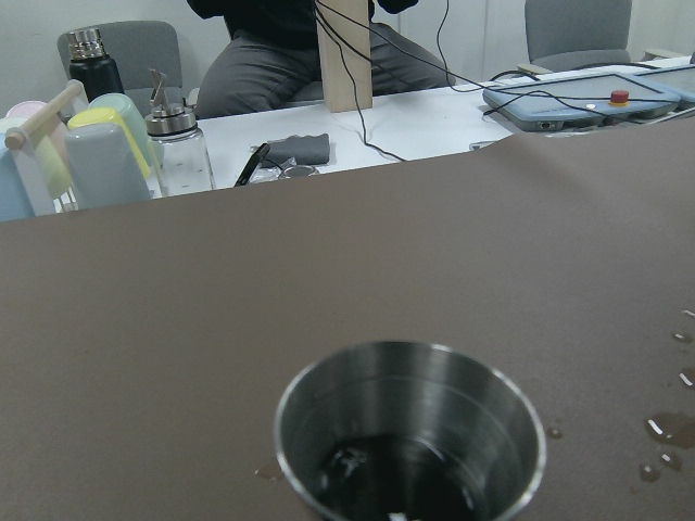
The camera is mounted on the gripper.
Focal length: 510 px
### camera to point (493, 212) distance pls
Approximately 16.5 inches.

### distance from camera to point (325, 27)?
Approximately 39.5 inches.

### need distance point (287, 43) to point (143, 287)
Approximately 44.6 inches.

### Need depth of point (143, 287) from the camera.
Approximately 14.2 inches.

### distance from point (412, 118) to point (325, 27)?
Approximately 9.8 inches.

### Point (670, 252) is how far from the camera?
Approximately 13.7 inches.

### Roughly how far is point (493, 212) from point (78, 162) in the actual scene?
Approximately 15.9 inches.

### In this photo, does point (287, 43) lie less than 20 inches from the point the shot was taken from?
No.

